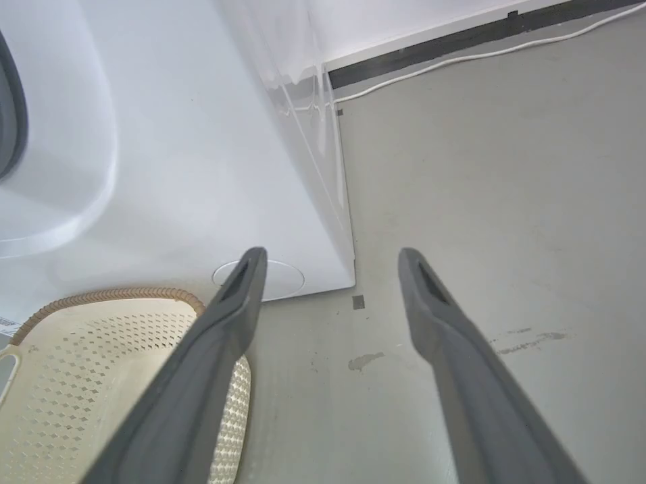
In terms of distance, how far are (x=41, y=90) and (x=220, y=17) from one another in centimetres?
14.9

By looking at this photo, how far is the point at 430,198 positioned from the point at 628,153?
28.6 cm

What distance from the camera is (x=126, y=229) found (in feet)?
1.043

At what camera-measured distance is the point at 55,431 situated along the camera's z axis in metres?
0.420

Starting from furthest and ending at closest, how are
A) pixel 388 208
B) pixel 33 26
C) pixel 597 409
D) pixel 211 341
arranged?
pixel 388 208, pixel 597 409, pixel 33 26, pixel 211 341

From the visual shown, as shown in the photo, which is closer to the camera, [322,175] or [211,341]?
[211,341]

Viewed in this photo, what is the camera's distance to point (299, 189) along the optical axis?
0.930 ft

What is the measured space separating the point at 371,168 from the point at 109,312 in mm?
465

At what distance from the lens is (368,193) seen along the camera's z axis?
22.57 inches

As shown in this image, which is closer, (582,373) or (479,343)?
(479,343)

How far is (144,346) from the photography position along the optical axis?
19.35 inches

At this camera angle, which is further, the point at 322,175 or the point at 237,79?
the point at 322,175

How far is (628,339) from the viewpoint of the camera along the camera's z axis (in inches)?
13.72

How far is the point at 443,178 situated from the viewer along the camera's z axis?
1.777 ft

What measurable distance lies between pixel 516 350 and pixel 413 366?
0.117 metres

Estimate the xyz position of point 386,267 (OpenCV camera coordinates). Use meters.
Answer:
(0.092, 0.037, 0.485)

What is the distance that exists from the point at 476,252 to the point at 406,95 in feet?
1.310

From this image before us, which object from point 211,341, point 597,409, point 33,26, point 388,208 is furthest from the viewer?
point 388,208

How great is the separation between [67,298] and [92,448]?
216 millimetres

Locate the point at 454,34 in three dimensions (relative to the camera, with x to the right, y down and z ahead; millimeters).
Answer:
(271, -431, 673)

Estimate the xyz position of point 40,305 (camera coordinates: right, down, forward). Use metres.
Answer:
(-0.396, 0.089, 0.450)

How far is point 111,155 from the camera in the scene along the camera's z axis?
0.254 meters

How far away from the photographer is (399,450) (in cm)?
35.5
